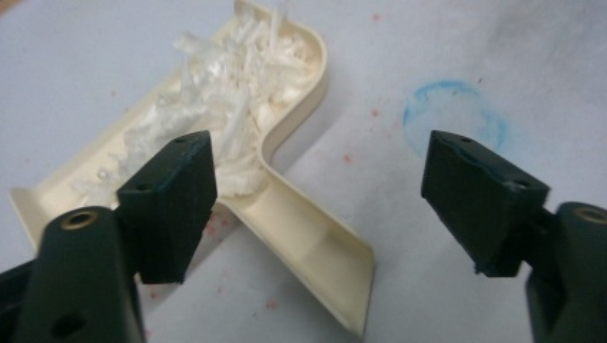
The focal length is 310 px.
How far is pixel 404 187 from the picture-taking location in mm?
140

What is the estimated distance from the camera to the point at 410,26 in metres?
0.18

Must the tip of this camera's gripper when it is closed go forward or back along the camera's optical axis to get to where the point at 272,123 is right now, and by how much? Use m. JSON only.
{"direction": "forward", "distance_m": 0.041}

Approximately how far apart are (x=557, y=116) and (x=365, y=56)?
0.10 metres

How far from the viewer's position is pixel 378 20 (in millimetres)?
189

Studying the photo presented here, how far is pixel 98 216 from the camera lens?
6.9cm

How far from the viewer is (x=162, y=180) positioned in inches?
2.91

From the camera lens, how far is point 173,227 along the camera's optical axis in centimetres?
7.6

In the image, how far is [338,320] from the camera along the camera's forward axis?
0.395 ft

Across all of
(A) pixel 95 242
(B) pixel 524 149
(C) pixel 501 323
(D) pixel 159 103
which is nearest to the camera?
(A) pixel 95 242

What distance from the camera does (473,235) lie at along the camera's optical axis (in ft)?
0.25

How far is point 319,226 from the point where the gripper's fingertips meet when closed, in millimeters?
44

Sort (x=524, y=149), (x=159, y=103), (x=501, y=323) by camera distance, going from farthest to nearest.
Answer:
(x=159, y=103), (x=524, y=149), (x=501, y=323)

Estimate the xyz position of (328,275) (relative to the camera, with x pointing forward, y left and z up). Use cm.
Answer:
(13.0, -1.0, -4.3)

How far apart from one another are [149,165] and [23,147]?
0.19 meters

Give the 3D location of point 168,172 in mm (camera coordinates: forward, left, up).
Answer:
(78, 34, 0)

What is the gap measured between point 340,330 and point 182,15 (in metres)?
0.24

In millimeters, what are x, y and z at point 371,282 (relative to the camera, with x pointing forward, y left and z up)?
(126, -27, -45)

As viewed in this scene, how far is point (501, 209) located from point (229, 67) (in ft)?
0.50

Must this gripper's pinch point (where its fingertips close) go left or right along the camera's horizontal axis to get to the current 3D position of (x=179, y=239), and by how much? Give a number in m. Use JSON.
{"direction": "left", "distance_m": 0.036}

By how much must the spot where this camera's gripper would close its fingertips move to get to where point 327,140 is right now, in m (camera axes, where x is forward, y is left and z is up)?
(0.052, -0.007, 0.011)

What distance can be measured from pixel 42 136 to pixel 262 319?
19.8 centimetres

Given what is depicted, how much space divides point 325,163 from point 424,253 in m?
0.06

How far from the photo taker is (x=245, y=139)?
0.15 metres

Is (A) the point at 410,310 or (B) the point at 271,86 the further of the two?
(B) the point at 271,86

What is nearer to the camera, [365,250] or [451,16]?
[365,250]
